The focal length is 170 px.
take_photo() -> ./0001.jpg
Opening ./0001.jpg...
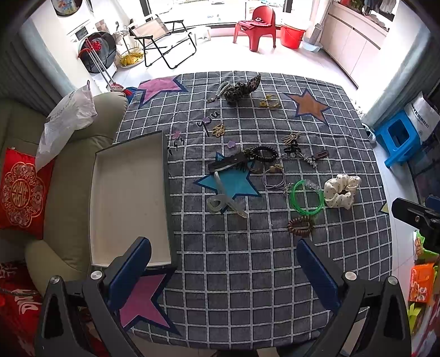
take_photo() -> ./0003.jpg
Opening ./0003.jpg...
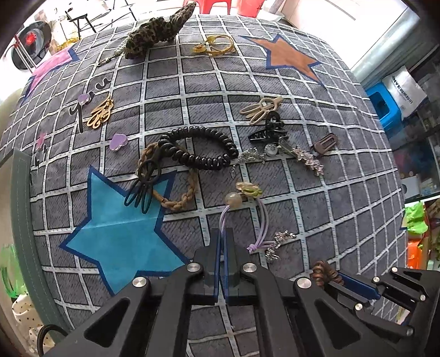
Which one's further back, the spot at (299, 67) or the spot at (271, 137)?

spot at (299, 67)

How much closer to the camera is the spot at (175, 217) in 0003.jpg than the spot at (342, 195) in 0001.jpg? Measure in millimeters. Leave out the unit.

165

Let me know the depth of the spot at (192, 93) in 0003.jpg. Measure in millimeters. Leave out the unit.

165

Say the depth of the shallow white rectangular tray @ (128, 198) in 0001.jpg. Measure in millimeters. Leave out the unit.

353

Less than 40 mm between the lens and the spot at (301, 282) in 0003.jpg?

no

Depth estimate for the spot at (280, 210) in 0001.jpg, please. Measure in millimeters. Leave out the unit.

328

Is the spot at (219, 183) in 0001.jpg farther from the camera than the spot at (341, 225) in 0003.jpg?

yes

